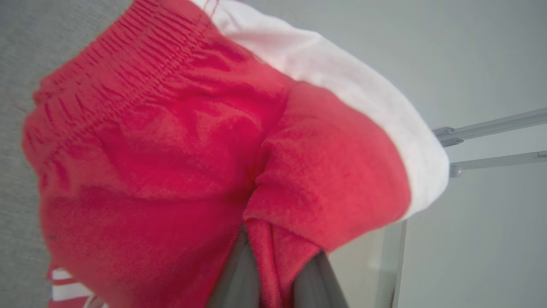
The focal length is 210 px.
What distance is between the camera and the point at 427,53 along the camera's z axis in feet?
1.476

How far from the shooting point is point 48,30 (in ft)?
0.427

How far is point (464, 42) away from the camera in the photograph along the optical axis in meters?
0.411

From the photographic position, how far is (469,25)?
0.385 m

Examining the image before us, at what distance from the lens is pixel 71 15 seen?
0.457 ft

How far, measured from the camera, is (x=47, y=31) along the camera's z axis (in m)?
0.129

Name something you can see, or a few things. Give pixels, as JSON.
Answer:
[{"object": "red-and-white garment", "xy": [170, 149]}]

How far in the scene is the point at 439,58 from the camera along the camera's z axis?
44.9 centimetres

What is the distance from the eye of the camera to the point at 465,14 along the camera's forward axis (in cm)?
37.3
